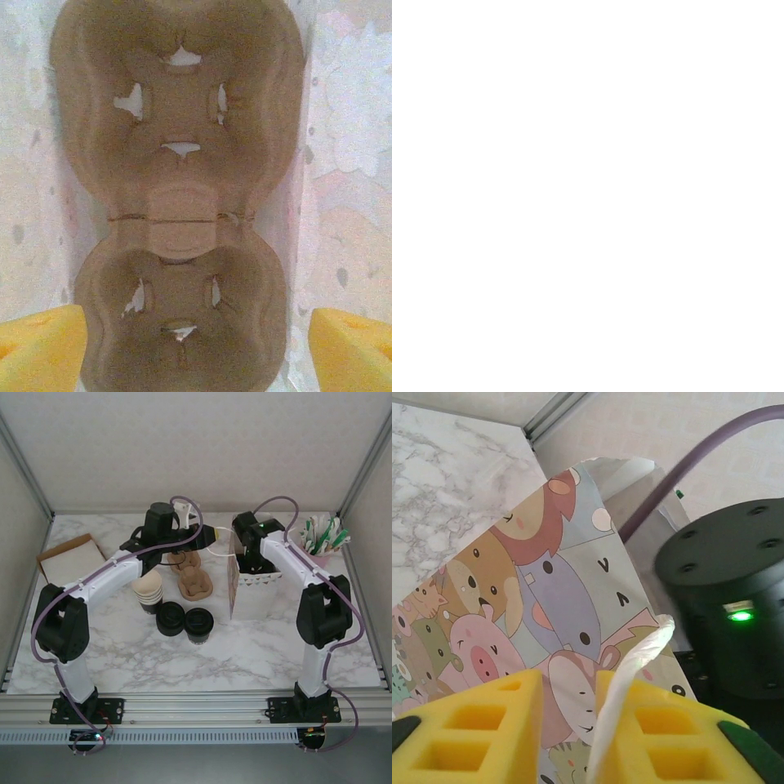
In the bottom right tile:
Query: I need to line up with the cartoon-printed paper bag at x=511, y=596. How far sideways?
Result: 3.1 centimetres to the left
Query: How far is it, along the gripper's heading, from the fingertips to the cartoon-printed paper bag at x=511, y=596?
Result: 7.1 centimetres
